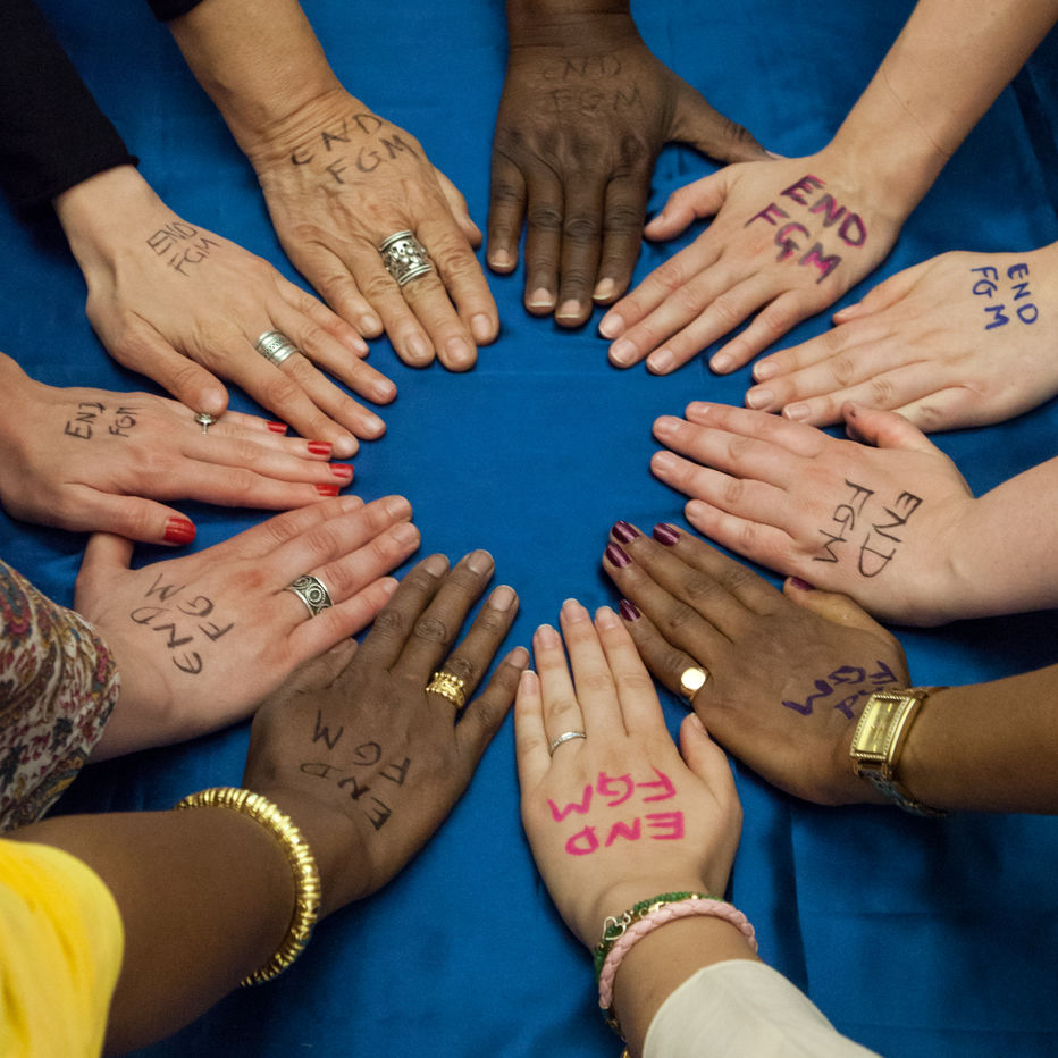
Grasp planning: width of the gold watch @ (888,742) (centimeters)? About 2.4cm across.
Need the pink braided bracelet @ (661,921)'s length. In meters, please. 0.063m.
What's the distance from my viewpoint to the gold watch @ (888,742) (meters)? It's about 0.606m away.
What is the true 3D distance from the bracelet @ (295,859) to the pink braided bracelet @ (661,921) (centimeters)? The distance is about 15.7cm.
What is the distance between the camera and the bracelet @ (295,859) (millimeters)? Estimated at 573mm.
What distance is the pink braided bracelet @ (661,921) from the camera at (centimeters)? Close to 57.7cm.
